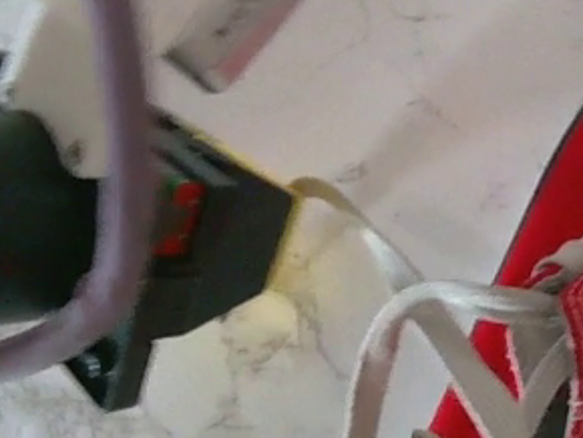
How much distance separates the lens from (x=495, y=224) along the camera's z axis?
0.269 meters

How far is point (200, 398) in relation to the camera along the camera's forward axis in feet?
0.968

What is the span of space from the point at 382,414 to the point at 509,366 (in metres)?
0.075

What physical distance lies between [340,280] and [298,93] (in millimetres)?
87

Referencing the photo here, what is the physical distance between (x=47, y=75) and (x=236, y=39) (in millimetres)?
48

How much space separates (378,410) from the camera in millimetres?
257

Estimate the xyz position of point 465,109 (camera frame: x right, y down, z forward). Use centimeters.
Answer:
(6.6, -4.1, 29.2)

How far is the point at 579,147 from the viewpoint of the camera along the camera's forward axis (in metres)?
0.234

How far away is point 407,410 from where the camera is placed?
25.8 centimetres

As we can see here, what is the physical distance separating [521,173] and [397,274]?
0.057 meters

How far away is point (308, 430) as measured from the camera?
0.888ft

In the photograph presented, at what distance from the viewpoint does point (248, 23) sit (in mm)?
215

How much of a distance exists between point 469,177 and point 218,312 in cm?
10.3

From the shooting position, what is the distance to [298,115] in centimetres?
32.6

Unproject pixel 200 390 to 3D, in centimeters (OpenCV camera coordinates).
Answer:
(-3.3, 6.3, 29.6)

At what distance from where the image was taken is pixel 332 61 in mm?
329

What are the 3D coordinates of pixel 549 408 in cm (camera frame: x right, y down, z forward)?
(6.1, 4.5, 18.0)
